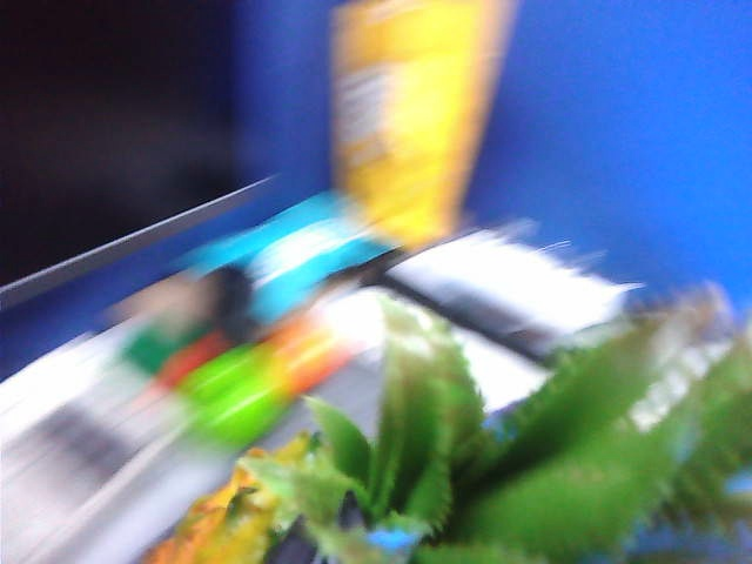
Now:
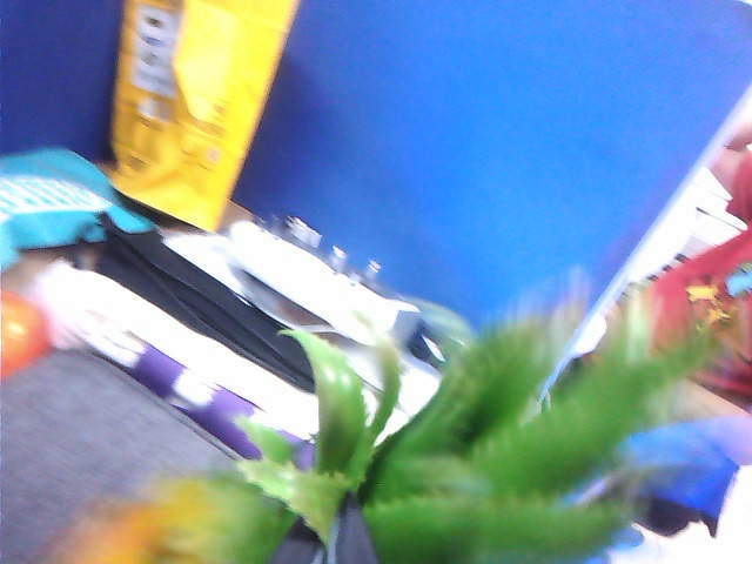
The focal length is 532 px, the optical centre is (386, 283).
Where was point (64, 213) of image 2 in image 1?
[342, 246]
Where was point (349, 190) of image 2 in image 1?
[556, 182]
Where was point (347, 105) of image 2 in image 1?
[546, 106]
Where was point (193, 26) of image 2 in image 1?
[412, 80]
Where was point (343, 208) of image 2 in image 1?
[552, 198]
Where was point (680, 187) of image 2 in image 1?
out of view
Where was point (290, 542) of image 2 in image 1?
on the gripper
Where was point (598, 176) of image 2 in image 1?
out of view
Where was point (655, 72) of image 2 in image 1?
out of view
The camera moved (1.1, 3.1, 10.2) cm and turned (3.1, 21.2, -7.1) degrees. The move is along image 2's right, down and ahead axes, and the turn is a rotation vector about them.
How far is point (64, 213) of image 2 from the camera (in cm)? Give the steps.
Match in image 1: (342, 246)
Lens distortion: small
Without the rotation = (342, 246) rotated by (-3.1, -21.2, 7.1) degrees = (132, 254)
Shift in x = 132 - 64 = 68 px
Pixels from centre = 132 - 386 = -254 px
Depth = (focal length × move right - pixels from centre × move ahead) / shift = (532 × 1.1 - (-254) × 10.2) / 68 = (585.2 - (-2590.8)) / 68 = 3176 / 68 = 46.7 cm
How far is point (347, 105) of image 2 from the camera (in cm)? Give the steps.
Match in image 1: (546, 106)
Lens distortion: small
Without the rotation = (546, 106) rotated by (-3.1, -21.2, 7.1) degrees = (362, 153)
Shift in y = 153 - 105 = 48 px
Pixels from centre = 153 - 283 = -130 px
Depth = (focal length × move down - pixels from centre × move ahead) / shift = (532 × 3.1 - (-130) × 10.2) / 48 = (1649.2 - (-1326)) / 48 = 2975.2 / 48 = 62.0 cm
